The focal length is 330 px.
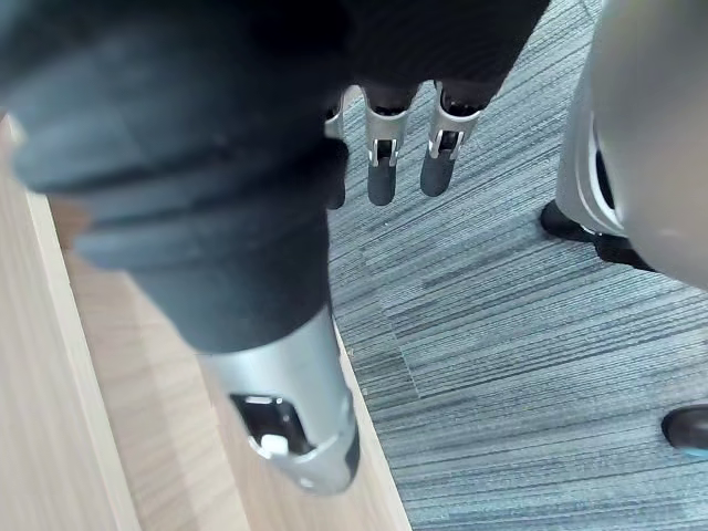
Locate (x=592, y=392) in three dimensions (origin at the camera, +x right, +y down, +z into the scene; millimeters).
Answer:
(380, 174, 512)

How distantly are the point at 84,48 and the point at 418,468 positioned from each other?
2.438ft

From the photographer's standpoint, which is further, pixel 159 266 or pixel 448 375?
pixel 448 375

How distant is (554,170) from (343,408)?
1.920 ft

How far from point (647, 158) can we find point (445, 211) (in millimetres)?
491

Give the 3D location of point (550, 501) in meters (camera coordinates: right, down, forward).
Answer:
(0.337, 0.365, 0.544)

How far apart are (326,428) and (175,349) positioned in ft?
2.638

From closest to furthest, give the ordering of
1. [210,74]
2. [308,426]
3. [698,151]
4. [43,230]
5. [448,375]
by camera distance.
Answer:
[210,74], [308,426], [698,151], [43,230], [448,375]

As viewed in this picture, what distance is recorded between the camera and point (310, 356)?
6.2cm

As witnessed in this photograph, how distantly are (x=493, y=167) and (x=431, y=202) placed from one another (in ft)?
0.371

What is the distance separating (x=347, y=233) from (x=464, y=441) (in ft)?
1.463

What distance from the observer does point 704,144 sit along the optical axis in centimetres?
9.4

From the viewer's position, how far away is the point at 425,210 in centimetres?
61.2

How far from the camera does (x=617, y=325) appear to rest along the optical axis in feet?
1.621

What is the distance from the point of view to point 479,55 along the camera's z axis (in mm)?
69

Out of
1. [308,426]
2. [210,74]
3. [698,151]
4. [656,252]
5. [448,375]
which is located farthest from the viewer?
[448,375]

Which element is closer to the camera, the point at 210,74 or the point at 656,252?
the point at 210,74

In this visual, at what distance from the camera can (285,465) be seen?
7.4 cm

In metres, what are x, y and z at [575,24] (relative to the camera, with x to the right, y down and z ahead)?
(0.345, -0.379, 0.493)

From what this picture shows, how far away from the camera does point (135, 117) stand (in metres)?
0.036

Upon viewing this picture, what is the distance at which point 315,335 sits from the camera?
6.1cm

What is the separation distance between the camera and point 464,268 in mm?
586

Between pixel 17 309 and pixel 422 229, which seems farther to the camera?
pixel 422 229
